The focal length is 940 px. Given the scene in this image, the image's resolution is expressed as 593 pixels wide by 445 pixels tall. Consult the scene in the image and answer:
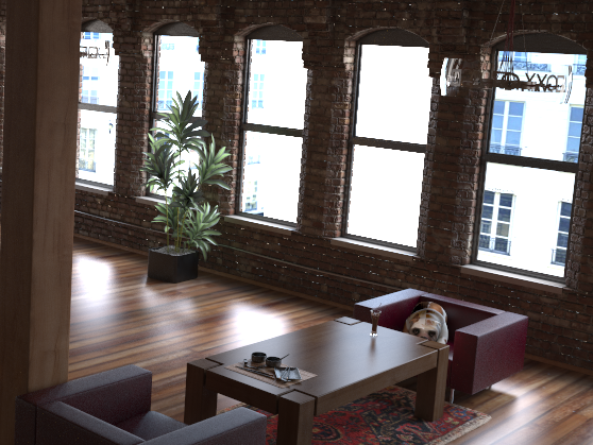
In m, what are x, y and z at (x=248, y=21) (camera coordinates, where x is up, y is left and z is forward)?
(2.16, 0.52, 10.05)

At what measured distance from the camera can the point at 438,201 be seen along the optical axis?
8.92 metres

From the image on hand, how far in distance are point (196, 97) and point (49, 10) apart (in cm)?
507

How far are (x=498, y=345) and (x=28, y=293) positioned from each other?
12.2ft

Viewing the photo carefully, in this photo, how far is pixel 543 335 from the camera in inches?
332

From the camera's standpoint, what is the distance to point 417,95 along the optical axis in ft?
30.1

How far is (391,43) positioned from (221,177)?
8.34 ft

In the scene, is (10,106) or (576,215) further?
(576,215)

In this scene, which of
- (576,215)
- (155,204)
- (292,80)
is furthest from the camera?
(155,204)

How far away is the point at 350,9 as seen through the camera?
925 centimetres

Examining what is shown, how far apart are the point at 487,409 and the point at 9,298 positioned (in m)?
3.74

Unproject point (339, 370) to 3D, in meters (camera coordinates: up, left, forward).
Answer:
(-0.94, -0.27, 6.06)

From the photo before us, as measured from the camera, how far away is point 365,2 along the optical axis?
915cm

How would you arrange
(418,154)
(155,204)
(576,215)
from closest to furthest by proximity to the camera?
1. (576,215)
2. (418,154)
3. (155,204)

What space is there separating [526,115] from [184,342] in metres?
3.63

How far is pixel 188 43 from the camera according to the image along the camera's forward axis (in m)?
10.9

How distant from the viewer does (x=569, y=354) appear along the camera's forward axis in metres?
8.31

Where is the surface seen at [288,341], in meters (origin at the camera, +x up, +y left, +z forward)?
(-0.82, 0.06, 6.57)

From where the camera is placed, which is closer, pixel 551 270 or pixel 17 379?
pixel 17 379

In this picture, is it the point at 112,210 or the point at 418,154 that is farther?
the point at 112,210

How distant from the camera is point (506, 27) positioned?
27.3 feet

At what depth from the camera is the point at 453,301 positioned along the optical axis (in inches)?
311

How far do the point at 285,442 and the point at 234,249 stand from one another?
16.8 feet
